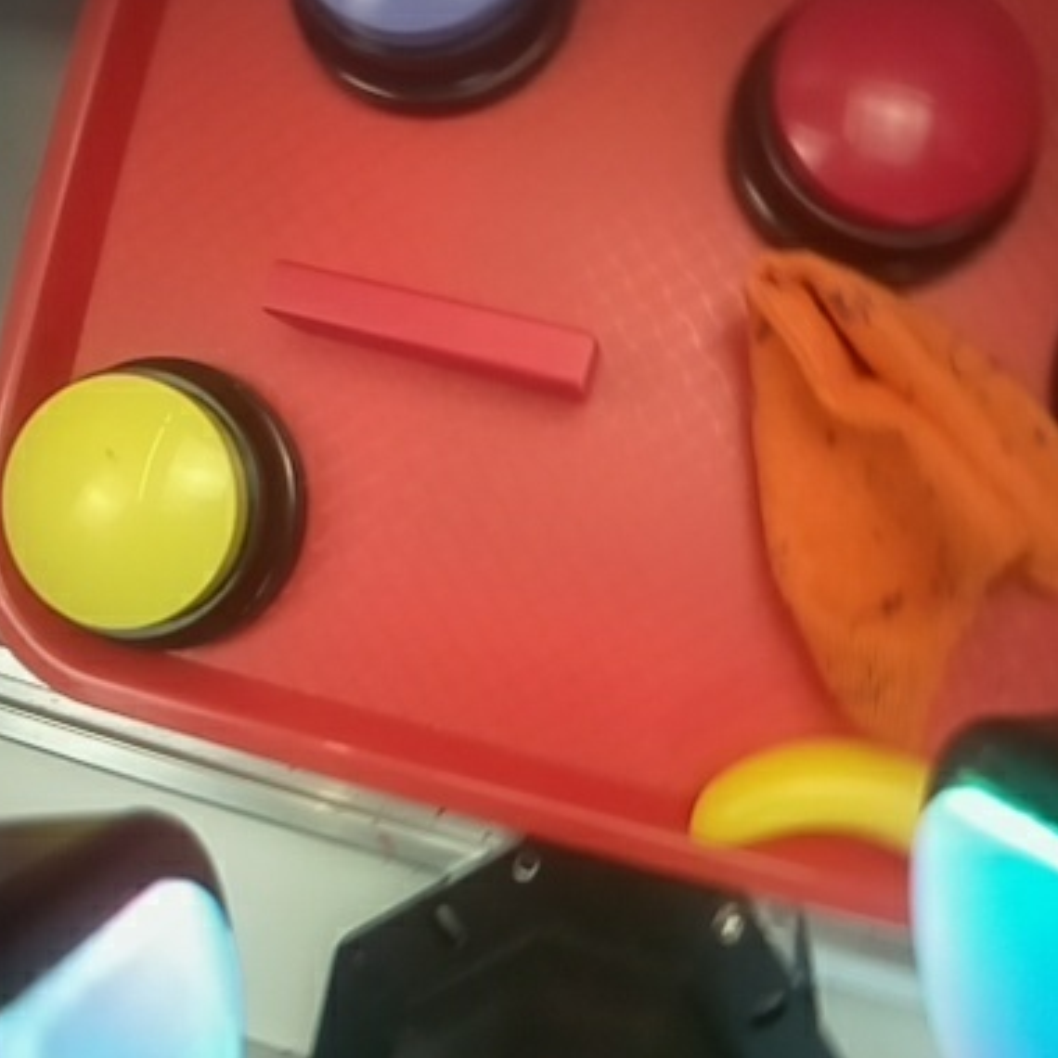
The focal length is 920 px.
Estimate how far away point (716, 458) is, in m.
0.27
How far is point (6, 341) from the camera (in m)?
0.26
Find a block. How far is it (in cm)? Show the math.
Position in the image: (430, 324)
Edge pixels: (268, 283), (594, 368)
Apparent size = sqrt((594 - 268)^2 + (368 - 283)^2) = 337 px
Real size ≈ 9.0 cm
Depth = focal length * real size / apparent size = 920 * 9.0 / 337 = 24.6 cm
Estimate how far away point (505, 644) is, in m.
0.27
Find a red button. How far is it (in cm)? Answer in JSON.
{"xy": [897, 101], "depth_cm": 23.1}
